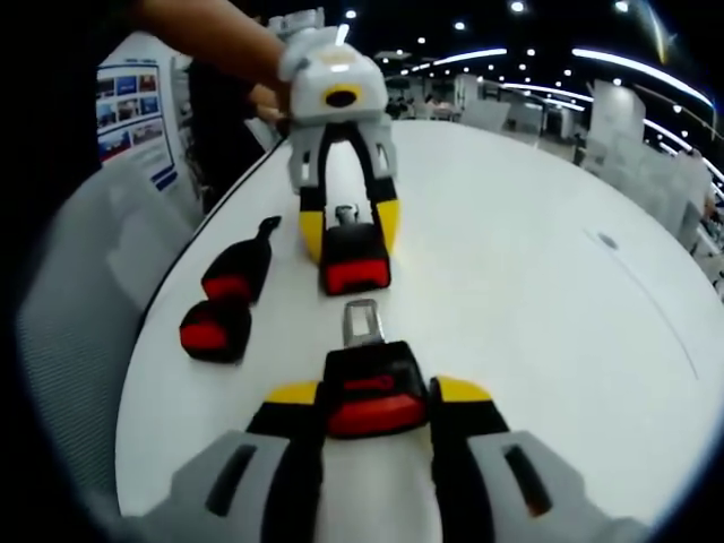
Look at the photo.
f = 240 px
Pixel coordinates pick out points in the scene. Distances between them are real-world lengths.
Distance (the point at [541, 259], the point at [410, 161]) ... 14.3 inches.
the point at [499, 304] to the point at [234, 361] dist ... 7.8 inches.
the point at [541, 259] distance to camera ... 7.9 inches.
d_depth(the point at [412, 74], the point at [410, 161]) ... 151.4 inches.
